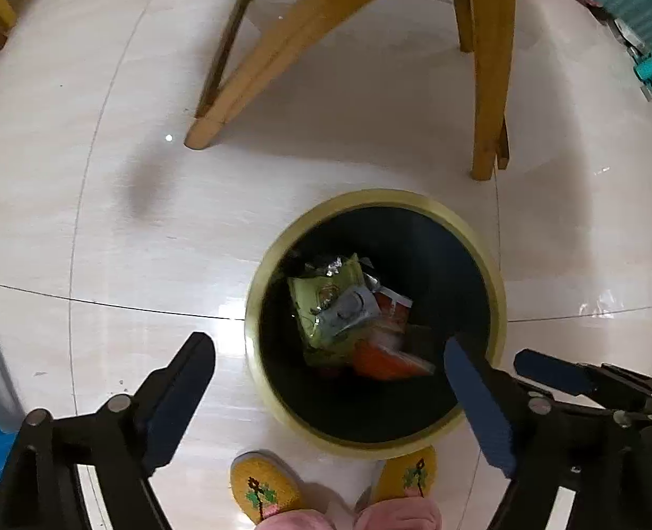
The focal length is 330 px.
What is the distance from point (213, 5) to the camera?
499 mm

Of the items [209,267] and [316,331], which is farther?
[209,267]

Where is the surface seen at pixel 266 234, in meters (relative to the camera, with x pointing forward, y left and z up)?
(0.491, 0.091, 0.046)

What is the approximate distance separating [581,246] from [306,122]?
64.7 centimetres

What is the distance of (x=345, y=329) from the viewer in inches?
15.22

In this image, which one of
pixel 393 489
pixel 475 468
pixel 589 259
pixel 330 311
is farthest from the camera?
pixel 589 259

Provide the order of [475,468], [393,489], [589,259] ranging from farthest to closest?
[589,259] > [475,468] > [393,489]

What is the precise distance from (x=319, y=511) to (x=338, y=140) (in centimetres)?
65.6

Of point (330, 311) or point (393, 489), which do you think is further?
point (393, 489)

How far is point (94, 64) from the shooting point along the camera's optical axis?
46.1cm

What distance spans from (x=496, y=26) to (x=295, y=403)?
374 millimetres

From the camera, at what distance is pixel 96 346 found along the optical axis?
443 mm

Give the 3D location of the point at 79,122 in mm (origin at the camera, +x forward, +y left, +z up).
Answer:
(455, 481, 271)

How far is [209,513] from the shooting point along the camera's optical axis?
1.471ft

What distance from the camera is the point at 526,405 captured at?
2.87 inches

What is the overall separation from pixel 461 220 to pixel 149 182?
0.467m

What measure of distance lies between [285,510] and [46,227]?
0.637m

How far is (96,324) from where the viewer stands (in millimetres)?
446

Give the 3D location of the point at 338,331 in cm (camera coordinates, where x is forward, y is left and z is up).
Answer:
(38.6, -1.5, -7.9)

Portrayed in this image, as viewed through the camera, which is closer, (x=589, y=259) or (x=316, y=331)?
(x=316, y=331)

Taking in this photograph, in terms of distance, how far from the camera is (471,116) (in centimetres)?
55.3

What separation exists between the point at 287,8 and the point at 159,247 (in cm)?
53.8

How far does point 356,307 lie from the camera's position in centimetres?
37.8
